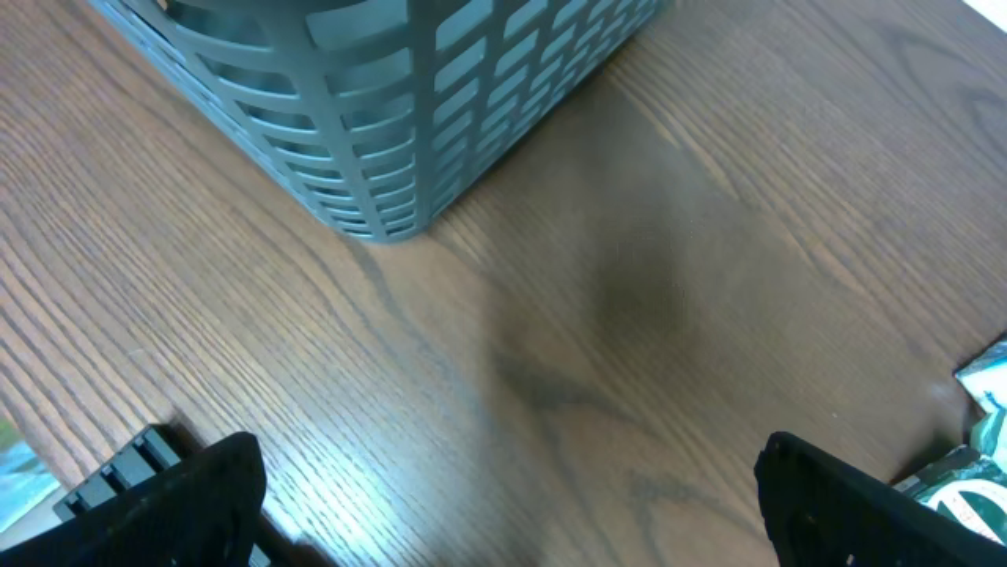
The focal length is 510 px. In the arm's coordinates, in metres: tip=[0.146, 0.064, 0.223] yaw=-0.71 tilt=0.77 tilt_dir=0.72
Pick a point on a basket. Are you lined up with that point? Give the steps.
Basket: pixel (372, 95)
Where the gripper would land if it went straight down: (454, 451)
Error right in the picture ≈ -0.038 m
Error up in the picture ≈ 0.114 m
Picture right, in the arm's axes = (cos(yaw), sin(yaw)) = (cos(-0.71), sin(-0.71)) = (0.758, -0.652)
Picture up, in the arm's axes = (-sin(yaw), cos(yaw)) = (0.652, 0.758)
Move = error right · picture right + error up · picture up = -0.038 · (0.758, -0.652) + 0.114 · (0.652, 0.758) = (0.046, 0.111) m
Target = tip + move = (0.146, 0.064) + (0.046, 0.111) = (0.192, 0.175) m
Length of the move = √(0.046² + 0.111²) = 0.120 m
Lined up (within 0.02 m)? 0.120 ≥ 0.02, so no
